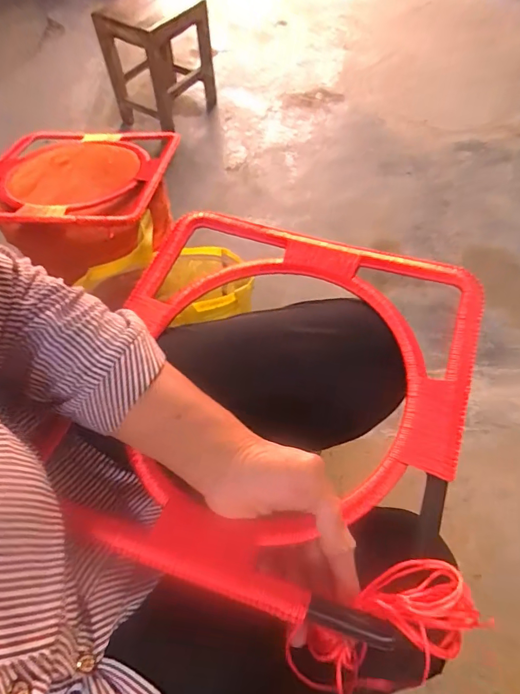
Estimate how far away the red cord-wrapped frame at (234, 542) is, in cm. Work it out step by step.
Edges: (61, 502), (443, 500)
True span ≈ 34.2 cm
Span in pixels = √((443 - 61)² + (502 - 500)²) = 382 px
Focal length ≈ 410 px
Distance from the camera = focal length · true span / span in pixels = 410 · 34.2 / 382 = 36.7 cm
